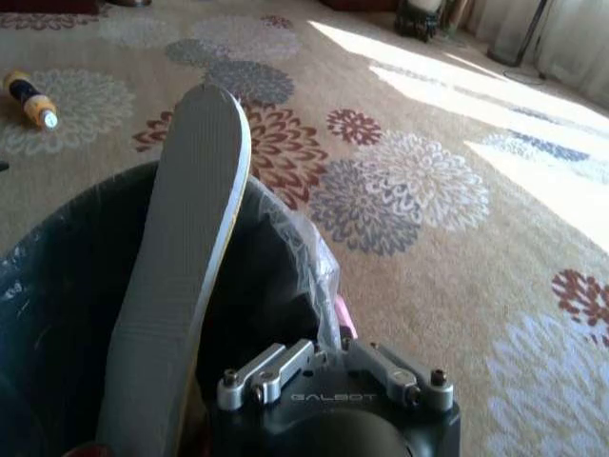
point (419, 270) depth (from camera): 29.5 inches.
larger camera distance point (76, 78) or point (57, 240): Point (76, 78).
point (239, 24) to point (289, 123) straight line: 35.5 inches.
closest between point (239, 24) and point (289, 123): Point (289, 123).
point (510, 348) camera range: 25.5 inches.
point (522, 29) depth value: 80.4 inches.
